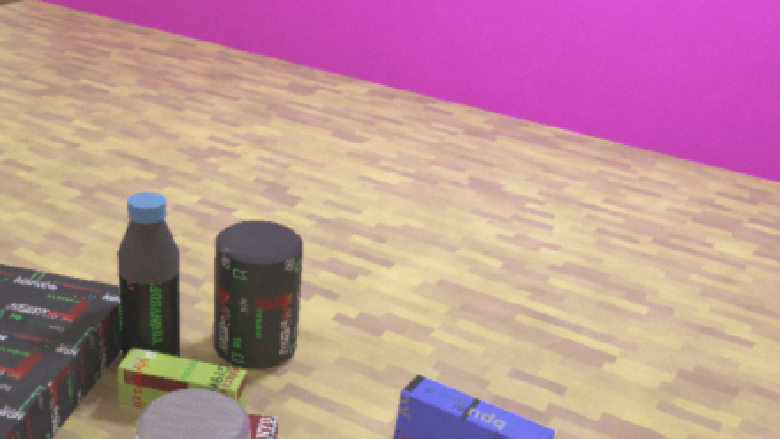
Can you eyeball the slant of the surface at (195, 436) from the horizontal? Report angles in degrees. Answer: approximately 0°
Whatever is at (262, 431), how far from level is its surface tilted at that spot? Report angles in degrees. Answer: approximately 1°
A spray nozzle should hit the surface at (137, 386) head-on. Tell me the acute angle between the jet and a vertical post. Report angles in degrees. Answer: approximately 90°
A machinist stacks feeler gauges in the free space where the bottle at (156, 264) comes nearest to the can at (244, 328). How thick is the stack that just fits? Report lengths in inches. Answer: approximately 1.2 inches
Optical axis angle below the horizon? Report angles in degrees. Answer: approximately 25°
